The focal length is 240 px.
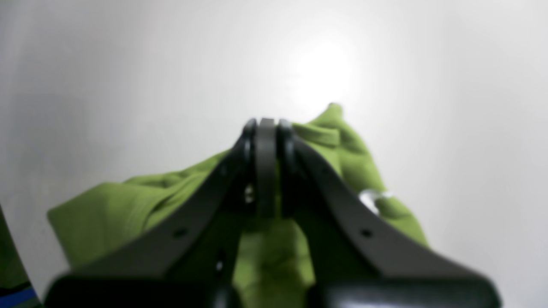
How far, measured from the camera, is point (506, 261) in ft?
0.553

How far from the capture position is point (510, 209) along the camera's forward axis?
17.2 cm

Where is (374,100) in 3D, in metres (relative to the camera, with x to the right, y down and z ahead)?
(0.076, -0.042, 0.180)

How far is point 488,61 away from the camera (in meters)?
0.185

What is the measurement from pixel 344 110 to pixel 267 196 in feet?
0.365

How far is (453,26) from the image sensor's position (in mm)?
188

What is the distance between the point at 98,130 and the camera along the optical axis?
0.175 meters

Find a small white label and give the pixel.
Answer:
(368,197)

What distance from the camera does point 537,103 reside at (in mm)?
181

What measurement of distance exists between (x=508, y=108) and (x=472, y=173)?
0.061m

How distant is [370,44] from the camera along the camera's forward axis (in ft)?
0.607

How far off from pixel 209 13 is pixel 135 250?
0.627 feet

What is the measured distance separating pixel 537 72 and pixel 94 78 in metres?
0.350

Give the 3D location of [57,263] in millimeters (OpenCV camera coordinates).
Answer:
(-155, 78, 164)

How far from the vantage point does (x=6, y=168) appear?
0.171 meters
